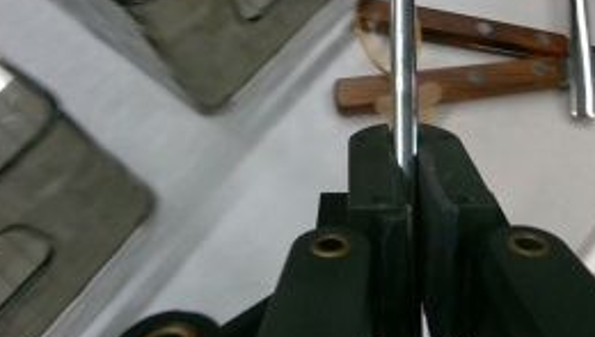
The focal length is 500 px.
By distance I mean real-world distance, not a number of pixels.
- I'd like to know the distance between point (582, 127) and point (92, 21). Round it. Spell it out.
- nine inches
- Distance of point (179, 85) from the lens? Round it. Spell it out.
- nine inches
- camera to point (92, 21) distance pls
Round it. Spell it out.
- nine inches
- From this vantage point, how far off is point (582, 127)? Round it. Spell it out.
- eight inches
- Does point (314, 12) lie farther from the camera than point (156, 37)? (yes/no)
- yes
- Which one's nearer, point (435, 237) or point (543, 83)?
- point (435, 237)
